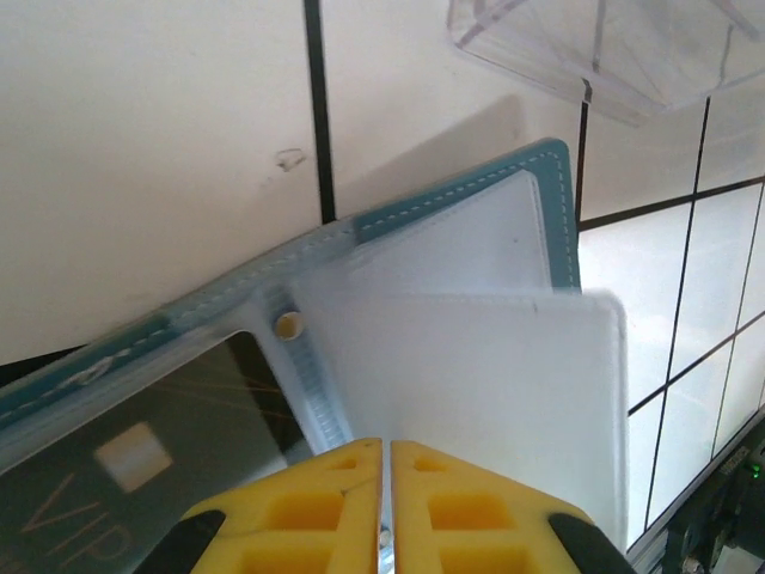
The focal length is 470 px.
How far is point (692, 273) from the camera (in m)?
0.241
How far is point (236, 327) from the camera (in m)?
0.092
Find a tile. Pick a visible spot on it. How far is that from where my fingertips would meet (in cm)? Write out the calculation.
Where the fingertips would meet: pixel (387, 462), depth: about 9.4 cm
Tile: pixel (723, 218), depth: about 25.2 cm
Ahead = object depth - fingertip depth = 25.2 - 9.4 = 15.8 cm
Right of the fingertips: about 18.3 cm
Down from the fingertips: about -7.3 cm
Straight-line distance = sqrt(ahead^2 + right^2 + down^2) = sqrt(15.8^2 + 18.3^2 + (-7.3)^2) = 25.3 cm
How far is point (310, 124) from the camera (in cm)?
9.8
